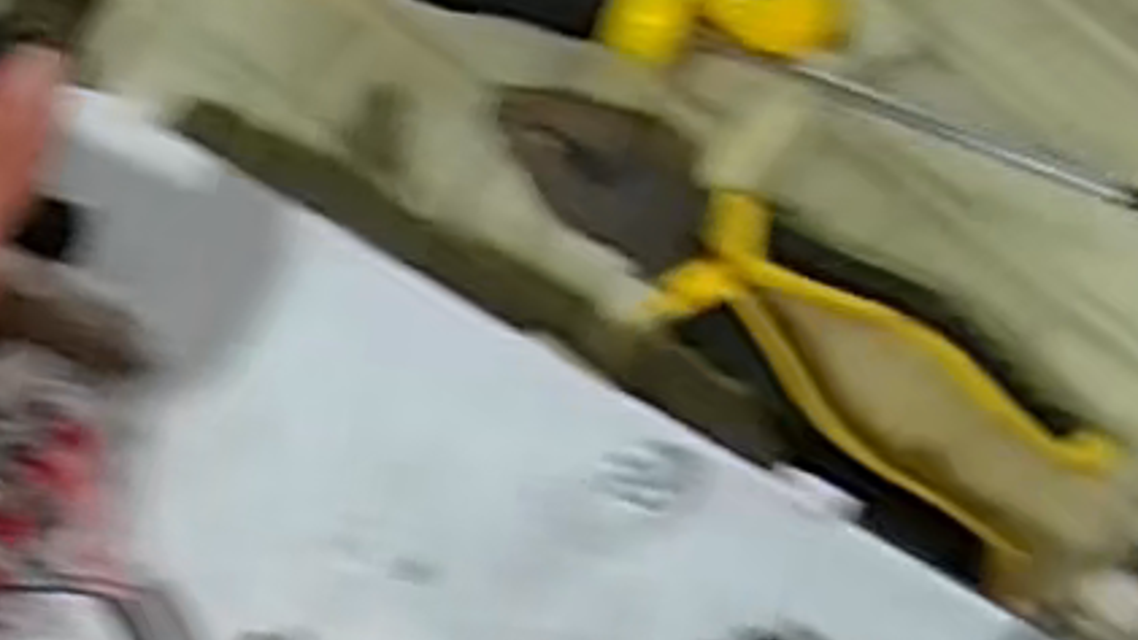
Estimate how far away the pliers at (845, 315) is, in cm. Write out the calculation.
Edge pixels: (516, 89), (1079, 545)
Actual span across the view ≈ 20.0 cm
Span in the image = √((1079 − 516)² + (545 − 89)²) = 725 px
Focal length ≈ 1740 px
Distance = focal length × actual span ÷ span in the image = 1740 × 20.0 ÷ 725 = 48.0 cm
